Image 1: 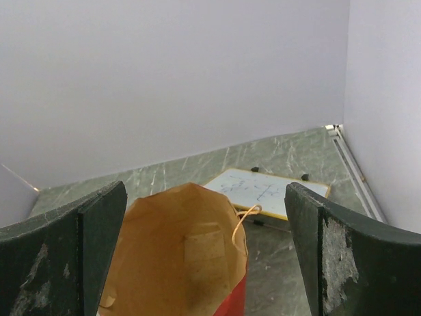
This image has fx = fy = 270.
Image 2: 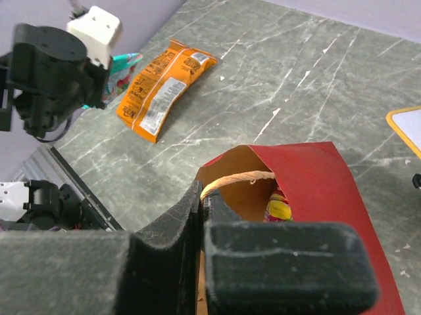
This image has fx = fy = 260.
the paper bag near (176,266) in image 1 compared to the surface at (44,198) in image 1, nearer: the paper bag near (176,266) in image 1
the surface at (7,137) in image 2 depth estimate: 70.1 cm
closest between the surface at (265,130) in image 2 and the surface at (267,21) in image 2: the surface at (265,130) in image 2
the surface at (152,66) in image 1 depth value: 71.9 cm
